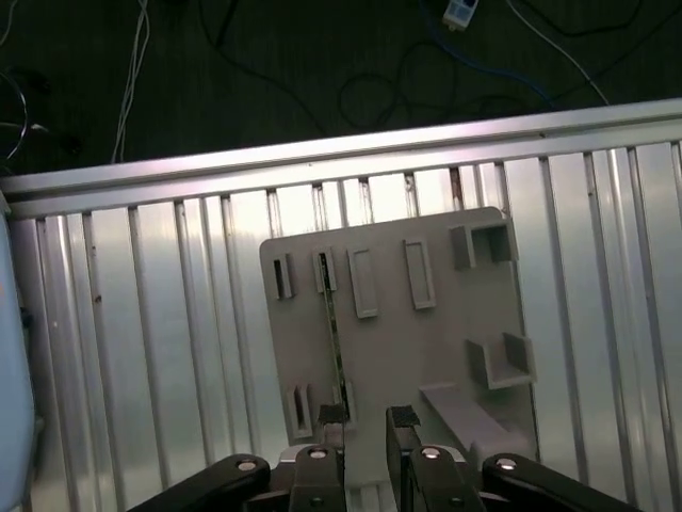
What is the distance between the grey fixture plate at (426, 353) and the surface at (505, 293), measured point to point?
8.4 centimeters
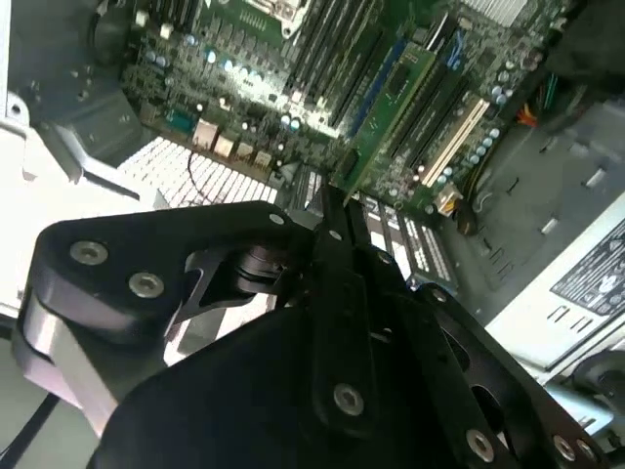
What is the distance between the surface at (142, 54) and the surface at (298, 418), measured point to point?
35.2 centimeters
